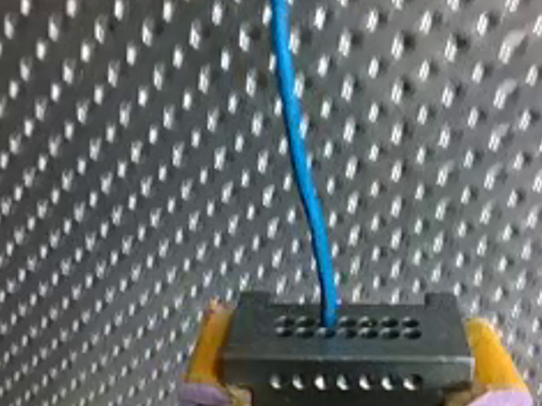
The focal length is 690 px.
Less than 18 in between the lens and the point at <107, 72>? yes
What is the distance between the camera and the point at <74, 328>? That's 42.7 cm.
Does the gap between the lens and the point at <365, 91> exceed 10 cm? yes
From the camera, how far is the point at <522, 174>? Depth: 28.3 cm.
